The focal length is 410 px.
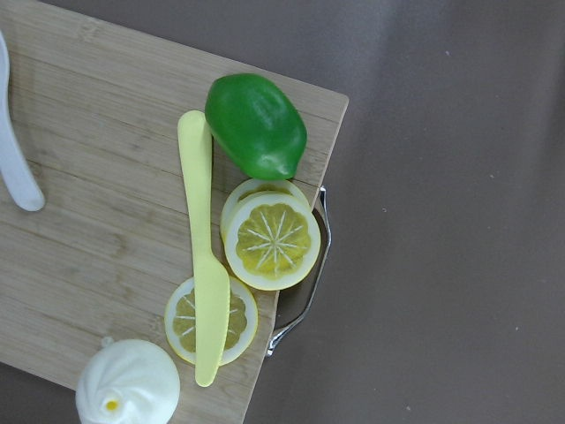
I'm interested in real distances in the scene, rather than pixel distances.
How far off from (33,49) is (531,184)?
35.6cm

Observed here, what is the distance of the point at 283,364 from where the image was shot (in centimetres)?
26.9

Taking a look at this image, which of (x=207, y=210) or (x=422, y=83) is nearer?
(x=207, y=210)

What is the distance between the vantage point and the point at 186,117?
269 millimetres

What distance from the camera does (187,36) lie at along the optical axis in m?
0.291

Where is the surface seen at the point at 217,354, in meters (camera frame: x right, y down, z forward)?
(-0.041, 0.089, 0.253)

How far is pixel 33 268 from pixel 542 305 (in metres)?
0.338

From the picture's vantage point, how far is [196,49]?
29.0cm

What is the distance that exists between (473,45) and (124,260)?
0.919 ft

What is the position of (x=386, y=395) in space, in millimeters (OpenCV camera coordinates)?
(67, 120, 266)

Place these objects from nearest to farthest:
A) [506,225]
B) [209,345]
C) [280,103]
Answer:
[280,103]
[209,345]
[506,225]

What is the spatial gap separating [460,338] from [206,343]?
0.165 meters

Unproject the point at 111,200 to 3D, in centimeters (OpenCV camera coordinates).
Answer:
(-11.5, -0.6, 27.3)

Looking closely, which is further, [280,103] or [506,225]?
[506,225]

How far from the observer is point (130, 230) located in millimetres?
270

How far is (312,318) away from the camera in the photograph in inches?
10.68

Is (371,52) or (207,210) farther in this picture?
(371,52)

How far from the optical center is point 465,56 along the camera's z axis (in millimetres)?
285

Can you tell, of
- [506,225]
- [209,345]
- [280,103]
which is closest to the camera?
[280,103]

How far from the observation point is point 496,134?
27.9 cm

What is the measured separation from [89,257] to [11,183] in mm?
69

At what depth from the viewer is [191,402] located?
0.257 m

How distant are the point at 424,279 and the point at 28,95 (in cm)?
29.9
